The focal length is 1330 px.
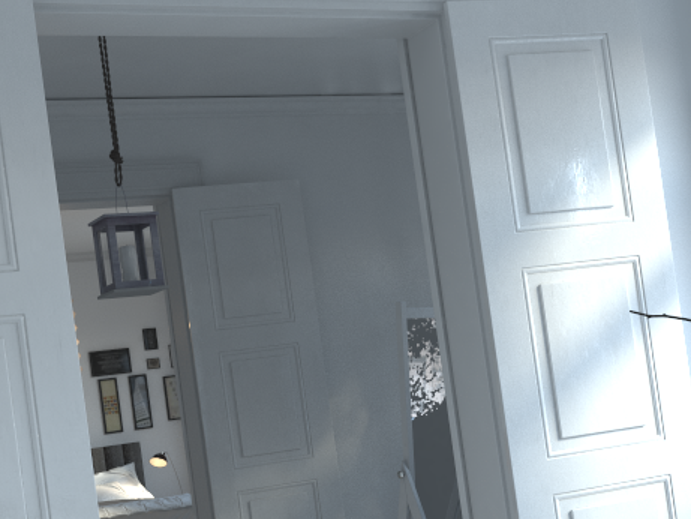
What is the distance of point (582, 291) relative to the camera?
4.20m

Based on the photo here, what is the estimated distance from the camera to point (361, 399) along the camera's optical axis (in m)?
7.26

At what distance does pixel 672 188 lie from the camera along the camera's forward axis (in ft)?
14.9

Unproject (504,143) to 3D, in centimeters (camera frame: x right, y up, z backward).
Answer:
(50, 37, -420)

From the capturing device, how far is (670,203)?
4.53 metres

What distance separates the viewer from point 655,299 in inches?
168

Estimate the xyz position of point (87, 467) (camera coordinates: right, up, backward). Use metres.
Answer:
(-0.67, -0.55, -3.54)

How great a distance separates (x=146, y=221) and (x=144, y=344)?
282 inches

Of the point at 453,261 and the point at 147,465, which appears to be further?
the point at 147,465

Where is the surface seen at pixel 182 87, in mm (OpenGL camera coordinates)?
(-807, 852, -6822)

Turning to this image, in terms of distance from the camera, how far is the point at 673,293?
169 inches

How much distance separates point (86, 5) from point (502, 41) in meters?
1.29

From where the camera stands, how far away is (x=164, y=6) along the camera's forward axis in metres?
3.90

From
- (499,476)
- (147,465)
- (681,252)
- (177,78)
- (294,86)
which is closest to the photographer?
(499,476)

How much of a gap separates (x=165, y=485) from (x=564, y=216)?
8.84m

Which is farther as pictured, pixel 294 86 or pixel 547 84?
pixel 294 86

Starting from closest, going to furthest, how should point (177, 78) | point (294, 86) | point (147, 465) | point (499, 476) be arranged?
point (499, 476), point (177, 78), point (294, 86), point (147, 465)

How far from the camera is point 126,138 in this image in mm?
6965

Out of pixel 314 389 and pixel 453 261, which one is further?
pixel 314 389

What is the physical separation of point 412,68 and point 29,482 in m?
1.87

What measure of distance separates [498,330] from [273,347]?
2.98 m

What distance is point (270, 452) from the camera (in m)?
6.88

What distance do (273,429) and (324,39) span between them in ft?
6.63
